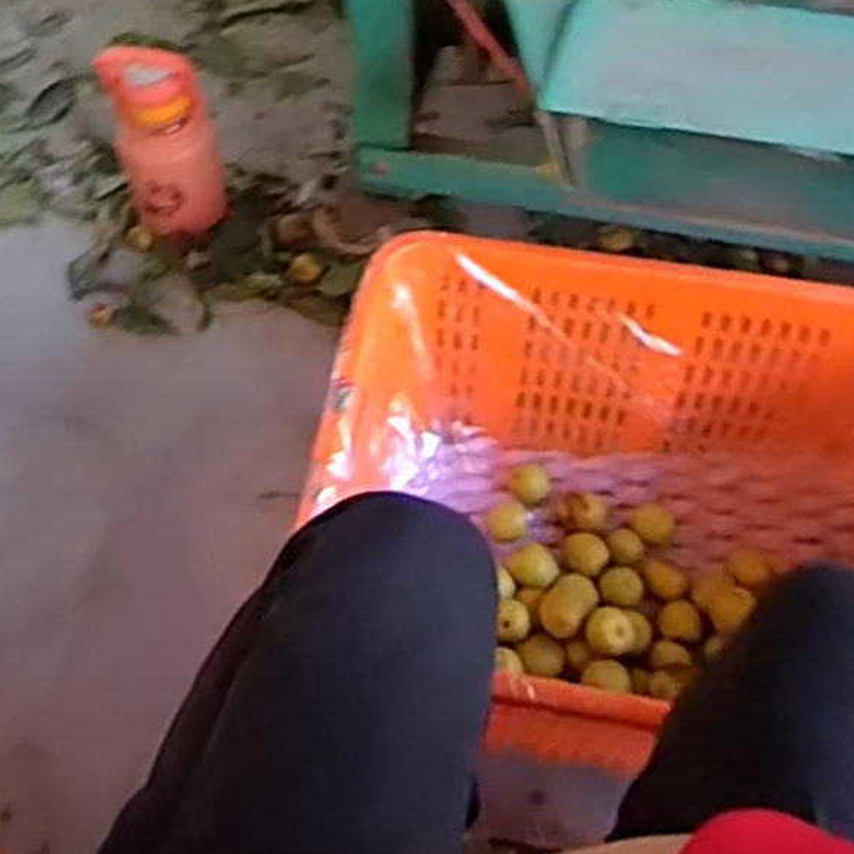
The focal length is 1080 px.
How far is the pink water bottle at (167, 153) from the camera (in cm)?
120.4
